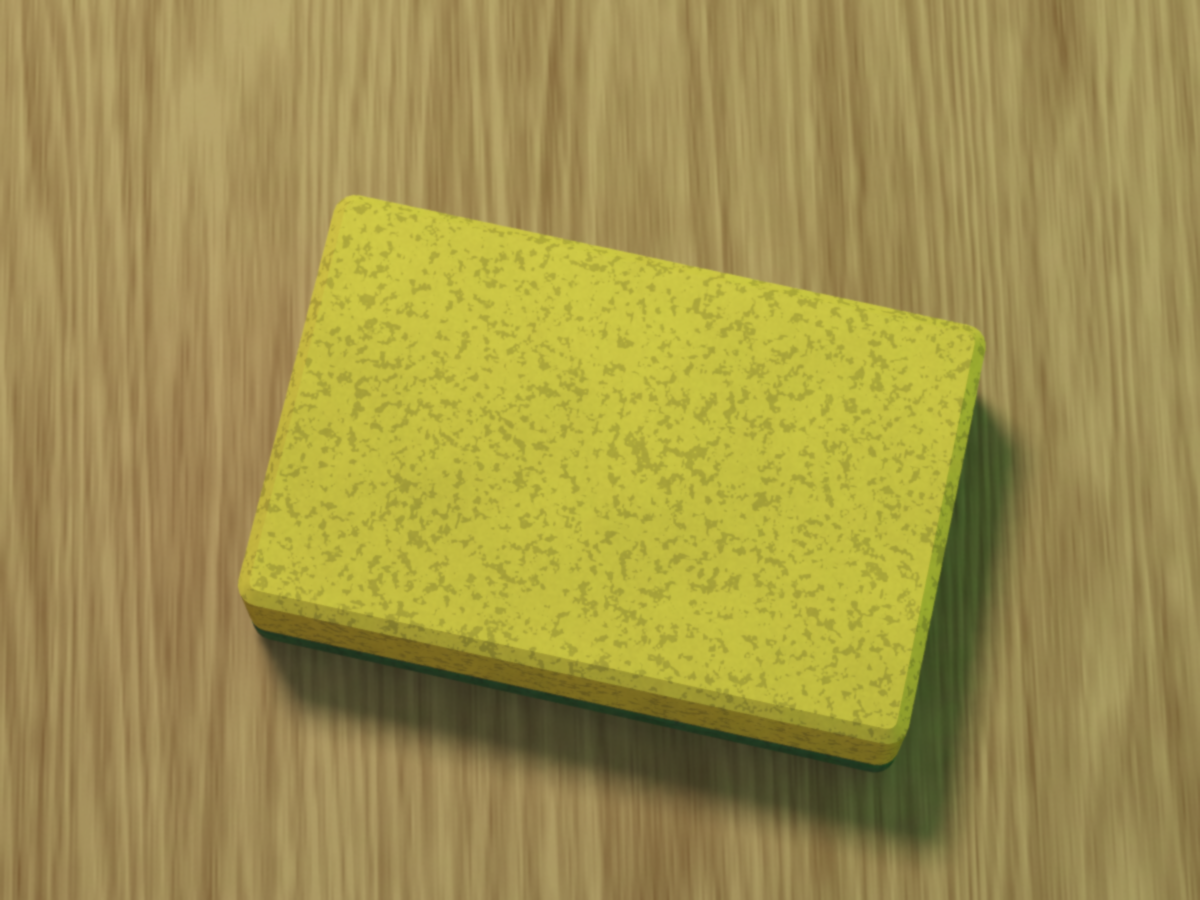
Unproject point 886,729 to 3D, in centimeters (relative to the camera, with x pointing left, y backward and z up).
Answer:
(-4.4, -54.9, -4.3)

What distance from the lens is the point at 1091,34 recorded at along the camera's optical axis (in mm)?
610

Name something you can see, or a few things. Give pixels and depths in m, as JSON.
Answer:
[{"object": "sponge", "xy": [614, 483], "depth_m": 0.560}]

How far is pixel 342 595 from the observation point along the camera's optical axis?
55.5cm

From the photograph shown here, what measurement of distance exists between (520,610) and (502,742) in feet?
0.105

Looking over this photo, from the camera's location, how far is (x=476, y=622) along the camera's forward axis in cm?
55.3

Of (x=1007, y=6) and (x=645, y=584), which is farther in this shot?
(x=1007, y=6)

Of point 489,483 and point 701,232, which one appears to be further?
point 701,232

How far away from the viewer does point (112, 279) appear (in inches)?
23.53

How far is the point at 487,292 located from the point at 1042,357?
9.6 cm

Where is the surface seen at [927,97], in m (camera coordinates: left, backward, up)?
(-0.056, -0.607, 0.060)

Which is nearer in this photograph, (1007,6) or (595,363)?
(595,363)

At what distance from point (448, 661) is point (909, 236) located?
0.109m

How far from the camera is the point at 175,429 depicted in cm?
59.1

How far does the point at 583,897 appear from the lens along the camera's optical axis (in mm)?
570

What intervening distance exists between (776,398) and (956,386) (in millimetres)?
29

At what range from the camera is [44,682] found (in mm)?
579

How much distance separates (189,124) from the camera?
1.985 feet
